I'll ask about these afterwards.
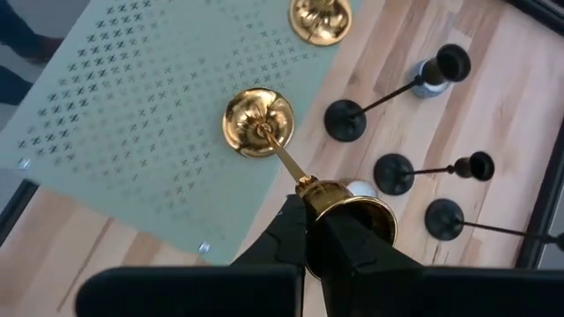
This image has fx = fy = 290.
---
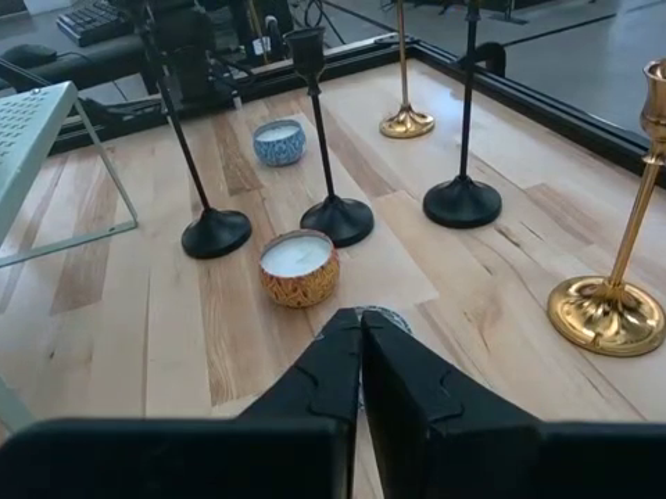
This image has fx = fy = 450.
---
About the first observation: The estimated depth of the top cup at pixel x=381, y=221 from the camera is 10 centimetres.
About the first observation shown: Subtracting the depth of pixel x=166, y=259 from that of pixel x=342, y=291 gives -33 centimetres.
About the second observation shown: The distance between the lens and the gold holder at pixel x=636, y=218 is 25 centimetres.
